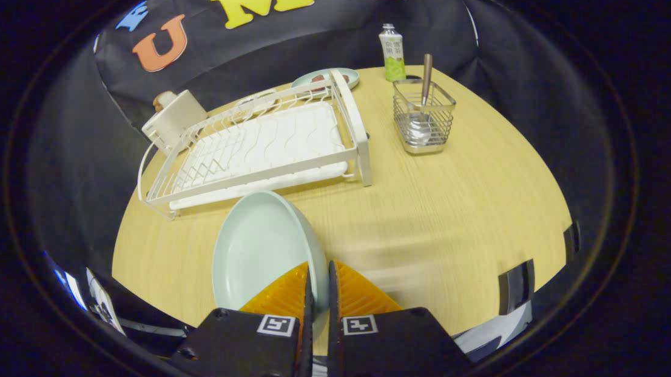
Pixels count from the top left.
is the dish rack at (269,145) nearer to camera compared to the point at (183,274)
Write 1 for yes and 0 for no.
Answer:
0
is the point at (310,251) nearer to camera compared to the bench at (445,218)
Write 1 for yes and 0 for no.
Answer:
1
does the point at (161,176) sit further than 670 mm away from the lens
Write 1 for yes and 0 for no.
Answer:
0
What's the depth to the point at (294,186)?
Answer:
Depth: 30.6 cm.
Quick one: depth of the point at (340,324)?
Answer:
Its depth is about 6.4 cm.
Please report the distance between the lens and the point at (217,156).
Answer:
It's 39.1 cm away.
